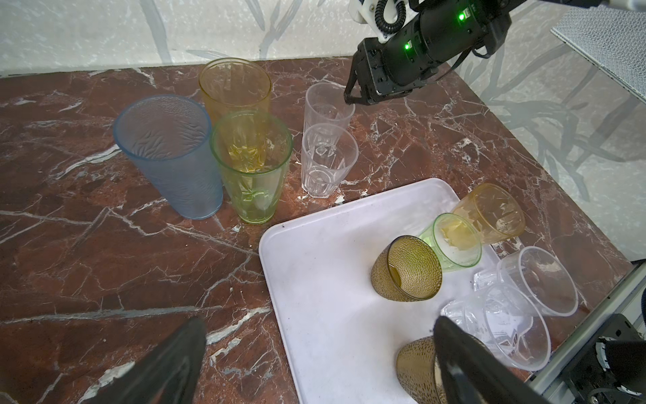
Q: Which way must the tray at (x=346, y=330) move to reach the tall blue-grey tumbler at (x=162, y=128), left or right?
A: Left.
Q: If you start at the tall blue-grey tumbler at (x=162, y=128) and move toward the tray at (x=346, y=330) in the picture, do you go down or up?
A: Down.
Q: If the gripper travels 0.3 meters the way it's pointing, do its fingertips stop short of the point level with the tall blue-grey tumbler at (x=162, y=128)? Answer yes or no.
A: No.
Q: Would the gripper fingertips undershoot the tray at (x=346, y=330) given a forward move of 0.075 meters? Answer yes or no.
A: Yes.
